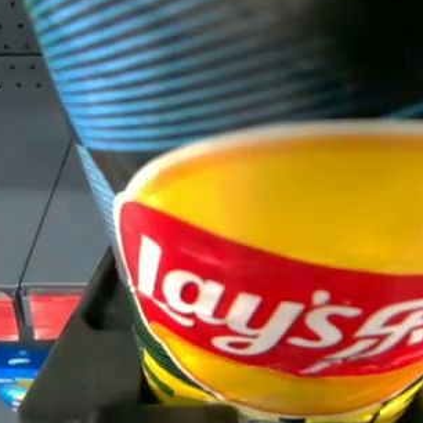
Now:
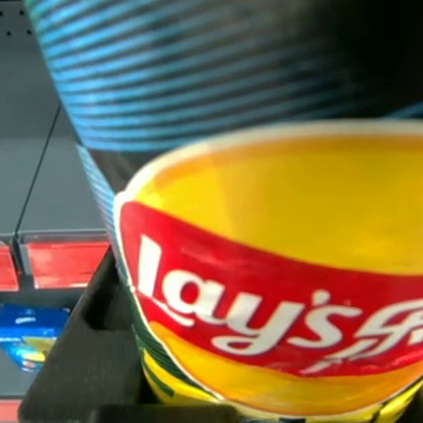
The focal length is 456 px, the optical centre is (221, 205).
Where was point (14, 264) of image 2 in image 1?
[16, 315]
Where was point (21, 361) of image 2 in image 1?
[11, 401]
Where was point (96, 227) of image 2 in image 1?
hidden
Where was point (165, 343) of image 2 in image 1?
on the gripper
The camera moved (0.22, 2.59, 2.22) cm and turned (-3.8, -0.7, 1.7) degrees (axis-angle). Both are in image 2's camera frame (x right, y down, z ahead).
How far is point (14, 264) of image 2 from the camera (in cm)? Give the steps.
Same point in image 1: (16, 315)
Lens distortion: small
Corrected for the turn = (16, 315) rotated by (3.8, 0.7, -1.7) degrees = (28, 289)
Shift in y = 289 − 264 = 25 px
Pixels from centre = 289 − 205 = 84 px
Depth = (focal length × move down − pixels from centre × move ahead) ÷ shift = (456 × 2.59 − 84 × 2.22) ÷ 25 = (1181.04 − 186.48) ÷ 25 = 994.56 ÷ 25 = 39.8 cm
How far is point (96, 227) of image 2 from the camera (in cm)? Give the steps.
Same point in image 1: hidden, so can't triangulate
Depth ≈ 38.4 cm
